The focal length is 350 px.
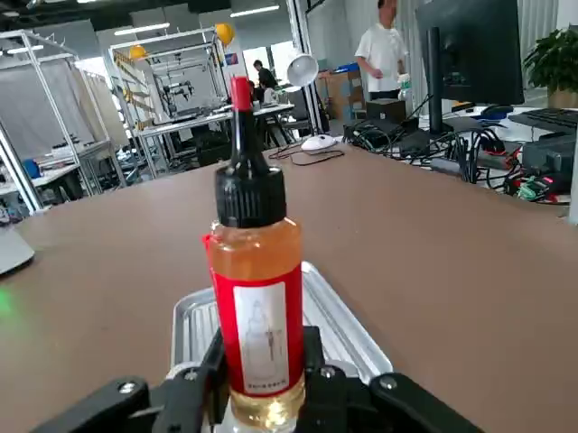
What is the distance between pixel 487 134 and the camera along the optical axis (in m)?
0.786

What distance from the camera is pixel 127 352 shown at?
1.381 feet

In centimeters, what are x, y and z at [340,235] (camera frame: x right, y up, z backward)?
(8.5, -3.0, -59.8)

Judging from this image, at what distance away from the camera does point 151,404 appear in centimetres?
10.1

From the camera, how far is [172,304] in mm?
501

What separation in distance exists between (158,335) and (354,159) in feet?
2.613

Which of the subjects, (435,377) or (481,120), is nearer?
(435,377)

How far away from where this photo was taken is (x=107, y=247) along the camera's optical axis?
0.779m

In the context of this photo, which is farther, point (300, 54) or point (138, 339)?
point (300, 54)

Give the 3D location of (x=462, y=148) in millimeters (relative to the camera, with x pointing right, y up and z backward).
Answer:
(375, 152, -756)

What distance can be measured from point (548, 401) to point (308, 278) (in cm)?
28.4

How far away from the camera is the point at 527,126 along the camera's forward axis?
1046 mm

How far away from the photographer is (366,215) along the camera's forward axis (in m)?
0.658

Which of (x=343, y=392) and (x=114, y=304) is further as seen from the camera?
(x=114, y=304)

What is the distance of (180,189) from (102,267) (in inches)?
20.29

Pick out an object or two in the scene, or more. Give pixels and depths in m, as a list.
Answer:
- oil bottle (254, 298): 0.109 m

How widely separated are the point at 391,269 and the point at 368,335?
0.480 ft

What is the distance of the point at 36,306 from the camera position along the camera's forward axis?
582 millimetres
